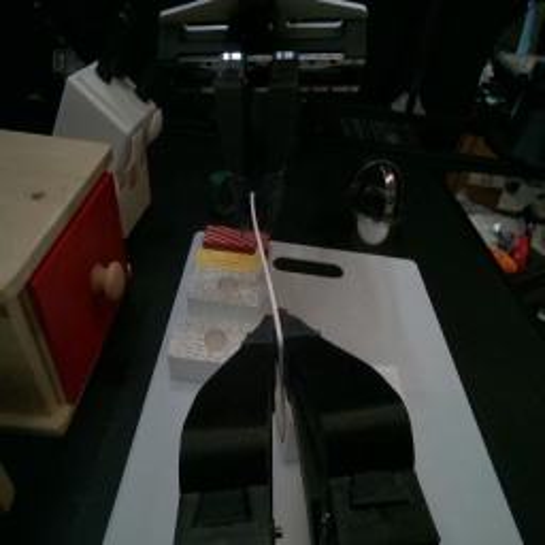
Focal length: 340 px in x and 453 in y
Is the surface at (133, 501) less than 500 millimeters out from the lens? yes
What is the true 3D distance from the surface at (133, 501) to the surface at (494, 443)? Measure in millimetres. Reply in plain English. The surface at (494, 443) lies at a distance from the surface at (133, 501) of about 290 millimeters.
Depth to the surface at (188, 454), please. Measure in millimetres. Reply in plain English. The picture puts the surface at (188, 454) at a depth of 70 millimeters.
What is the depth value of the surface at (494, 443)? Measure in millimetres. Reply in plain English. Relative to the camera, the surface at (494, 443) sits at a depth of 281 millimeters.
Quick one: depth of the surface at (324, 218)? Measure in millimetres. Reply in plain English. From the lens, the surface at (324, 218) is about 471 millimeters away.
